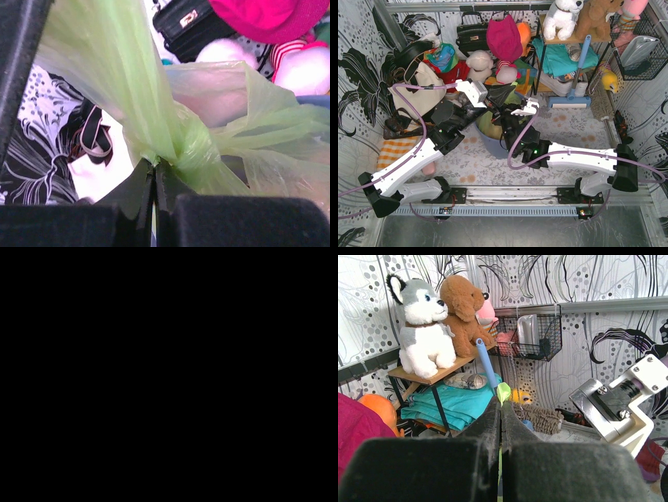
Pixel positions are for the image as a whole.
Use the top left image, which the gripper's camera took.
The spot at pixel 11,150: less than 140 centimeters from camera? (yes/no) Yes.
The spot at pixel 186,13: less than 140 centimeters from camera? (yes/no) Yes.
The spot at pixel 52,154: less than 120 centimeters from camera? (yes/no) Yes.
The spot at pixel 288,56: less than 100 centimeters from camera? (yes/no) Yes.
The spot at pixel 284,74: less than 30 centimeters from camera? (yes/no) No.
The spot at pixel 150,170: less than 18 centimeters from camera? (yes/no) Yes.
